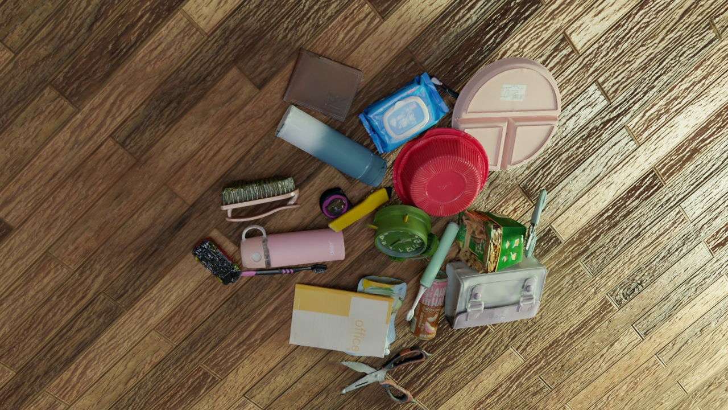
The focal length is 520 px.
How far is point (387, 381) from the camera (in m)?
1.18
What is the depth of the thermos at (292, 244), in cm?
102.2
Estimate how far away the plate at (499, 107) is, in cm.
101.5
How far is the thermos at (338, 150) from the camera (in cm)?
97.4
